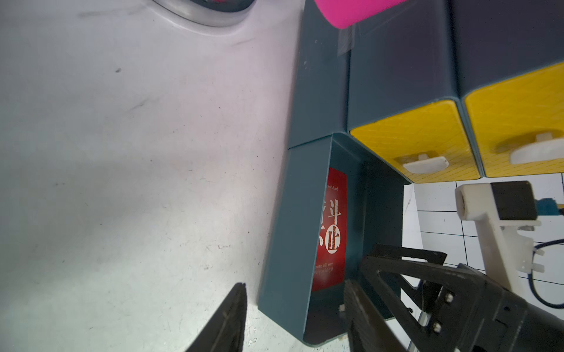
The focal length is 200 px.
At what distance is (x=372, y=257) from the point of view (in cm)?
17.8

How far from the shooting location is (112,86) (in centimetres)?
12.3

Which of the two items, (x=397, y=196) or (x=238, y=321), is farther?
(x=397, y=196)

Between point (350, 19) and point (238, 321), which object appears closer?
point (238, 321)

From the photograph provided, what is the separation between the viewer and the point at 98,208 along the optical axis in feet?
0.373

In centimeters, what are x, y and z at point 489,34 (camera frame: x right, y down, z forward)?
(10.8, -7.3, 10.8)

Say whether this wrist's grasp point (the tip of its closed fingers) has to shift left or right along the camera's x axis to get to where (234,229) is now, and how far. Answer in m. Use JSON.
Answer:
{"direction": "left", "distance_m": 0.048}

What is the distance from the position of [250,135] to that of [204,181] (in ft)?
0.203

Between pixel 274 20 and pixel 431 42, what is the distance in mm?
174

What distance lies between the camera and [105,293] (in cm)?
11.2

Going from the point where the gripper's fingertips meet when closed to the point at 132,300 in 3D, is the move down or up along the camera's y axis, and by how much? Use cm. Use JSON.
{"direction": "down", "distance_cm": 2.0}

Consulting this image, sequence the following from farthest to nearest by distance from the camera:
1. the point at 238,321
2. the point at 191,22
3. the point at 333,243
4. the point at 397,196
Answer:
the point at 397,196
the point at 333,243
the point at 191,22
the point at 238,321

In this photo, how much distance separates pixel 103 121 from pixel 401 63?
0.195m

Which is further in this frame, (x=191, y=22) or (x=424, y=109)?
(x=191, y=22)

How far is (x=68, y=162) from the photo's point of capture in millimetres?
107

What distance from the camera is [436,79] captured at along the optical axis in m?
0.120

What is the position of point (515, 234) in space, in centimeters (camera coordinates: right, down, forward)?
(19.1, 4.7, 16.8)

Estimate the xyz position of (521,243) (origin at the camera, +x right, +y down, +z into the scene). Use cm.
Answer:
(19.8, 5.4, 16.9)

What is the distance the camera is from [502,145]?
156 mm

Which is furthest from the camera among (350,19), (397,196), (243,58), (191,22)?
(397,196)

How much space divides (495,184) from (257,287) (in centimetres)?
22.6

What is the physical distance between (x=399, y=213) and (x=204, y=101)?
0.892ft

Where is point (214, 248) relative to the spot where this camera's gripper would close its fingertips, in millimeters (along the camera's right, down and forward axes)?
(-60, 3, 63)

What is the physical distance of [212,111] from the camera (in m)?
0.167

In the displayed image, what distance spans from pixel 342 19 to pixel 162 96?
0.130m

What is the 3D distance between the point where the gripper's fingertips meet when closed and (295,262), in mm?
69

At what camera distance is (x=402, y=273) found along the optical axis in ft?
0.526
